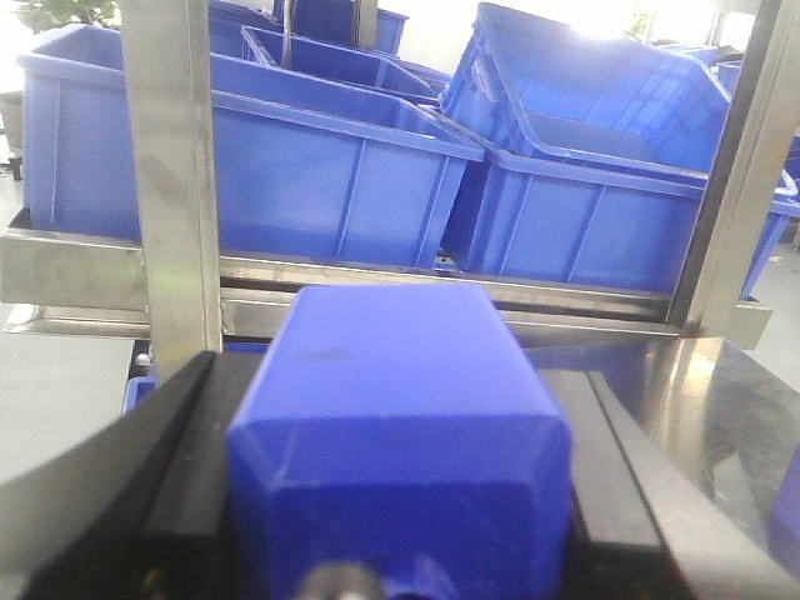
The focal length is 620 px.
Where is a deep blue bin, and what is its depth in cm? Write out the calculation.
Position in the image: (398, 436)
Opposite edges: (229, 441), (569, 441)
Size in pixels = 569 - 229 = 340 px
True size: about 4.0 cm
Distance from the camera = focal length * true size / size in pixels = 620 * 4.0 / 340 = 7.3 cm
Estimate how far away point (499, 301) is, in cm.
74.1
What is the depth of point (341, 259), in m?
0.708
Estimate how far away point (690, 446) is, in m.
0.571
